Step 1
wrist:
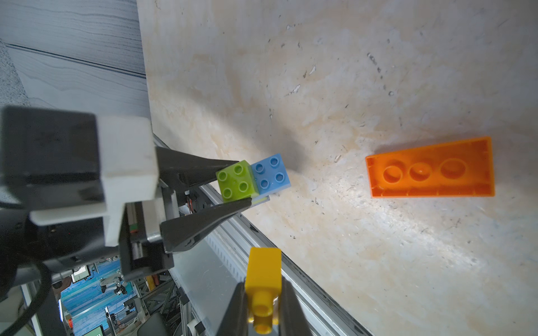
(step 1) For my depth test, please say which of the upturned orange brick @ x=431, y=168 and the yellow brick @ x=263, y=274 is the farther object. upturned orange brick
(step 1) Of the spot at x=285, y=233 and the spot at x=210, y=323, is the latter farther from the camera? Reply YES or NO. YES
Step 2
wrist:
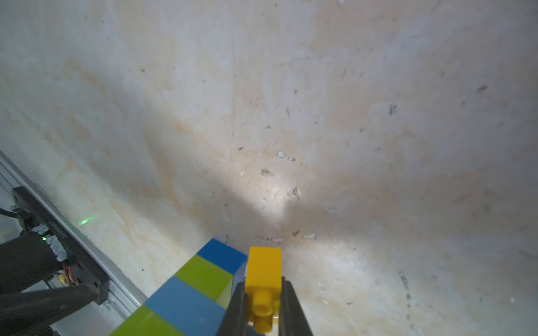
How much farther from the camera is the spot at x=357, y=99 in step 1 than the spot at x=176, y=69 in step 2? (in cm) 3.8
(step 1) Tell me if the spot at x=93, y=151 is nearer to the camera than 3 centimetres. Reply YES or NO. NO
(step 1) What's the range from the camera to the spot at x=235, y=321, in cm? 6.7
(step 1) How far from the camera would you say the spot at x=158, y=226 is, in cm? 13.2
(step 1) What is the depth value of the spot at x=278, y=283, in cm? 8.2
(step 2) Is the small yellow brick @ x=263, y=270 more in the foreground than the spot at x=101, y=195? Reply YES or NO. YES
